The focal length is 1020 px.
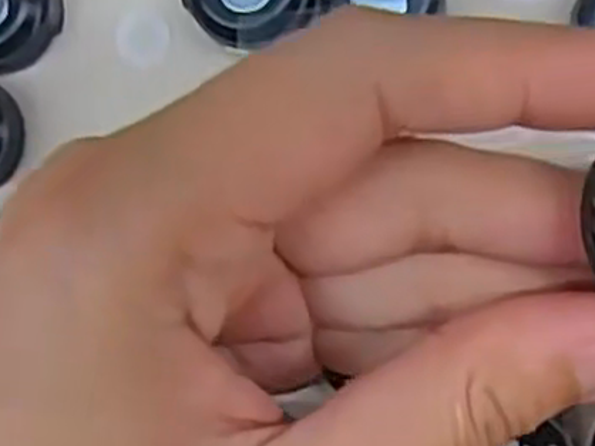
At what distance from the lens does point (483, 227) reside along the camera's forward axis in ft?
0.454

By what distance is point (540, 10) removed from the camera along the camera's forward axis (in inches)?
9.43

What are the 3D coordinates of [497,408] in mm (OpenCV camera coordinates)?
(26, 24, 133)

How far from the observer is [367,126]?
0.403 feet

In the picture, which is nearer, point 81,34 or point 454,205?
point 454,205

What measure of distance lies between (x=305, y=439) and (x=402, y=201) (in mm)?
34

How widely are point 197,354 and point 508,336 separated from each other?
0.134 feet

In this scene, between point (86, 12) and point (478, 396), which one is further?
point (86, 12)

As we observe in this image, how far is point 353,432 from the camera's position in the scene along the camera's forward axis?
5.24 inches

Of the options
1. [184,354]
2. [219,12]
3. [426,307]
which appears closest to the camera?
[184,354]

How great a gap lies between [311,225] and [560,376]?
0.127 feet

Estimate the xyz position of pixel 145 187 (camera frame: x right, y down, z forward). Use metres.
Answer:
(-0.017, -0.004, 0.117)

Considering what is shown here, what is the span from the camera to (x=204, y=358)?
0.415ft

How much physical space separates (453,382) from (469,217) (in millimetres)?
23

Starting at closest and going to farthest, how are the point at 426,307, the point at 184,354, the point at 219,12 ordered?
the point at 184,354 < the point at 426,307 < the point at 219,12

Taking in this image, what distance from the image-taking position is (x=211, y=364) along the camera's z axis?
5.04 inches

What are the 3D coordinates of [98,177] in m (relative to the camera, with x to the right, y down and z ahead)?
(-0.023, -0.005, 0.119)

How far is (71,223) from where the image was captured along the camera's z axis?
11.7 centimetres

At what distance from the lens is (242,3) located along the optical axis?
238 mm

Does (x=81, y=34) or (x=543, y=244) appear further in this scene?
(x=81, y=34)

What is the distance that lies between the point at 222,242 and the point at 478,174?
0.040 meters

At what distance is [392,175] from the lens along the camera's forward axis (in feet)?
0.450
